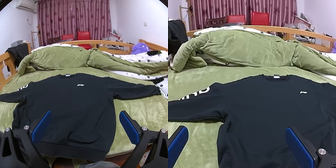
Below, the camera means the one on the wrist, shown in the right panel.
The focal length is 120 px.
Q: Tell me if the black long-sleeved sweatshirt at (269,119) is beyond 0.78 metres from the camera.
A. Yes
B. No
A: B.
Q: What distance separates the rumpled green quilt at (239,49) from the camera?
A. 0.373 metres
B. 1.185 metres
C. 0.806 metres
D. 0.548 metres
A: C.
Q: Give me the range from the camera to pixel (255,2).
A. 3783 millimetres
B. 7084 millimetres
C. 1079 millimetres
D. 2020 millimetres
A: D.
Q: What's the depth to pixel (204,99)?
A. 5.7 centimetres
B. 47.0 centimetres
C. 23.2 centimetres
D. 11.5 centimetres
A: B.
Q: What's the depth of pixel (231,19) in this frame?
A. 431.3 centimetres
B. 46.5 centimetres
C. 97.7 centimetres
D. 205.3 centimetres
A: D.
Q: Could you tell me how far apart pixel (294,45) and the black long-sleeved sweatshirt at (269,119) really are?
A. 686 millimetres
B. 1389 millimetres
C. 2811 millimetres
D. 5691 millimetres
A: A.
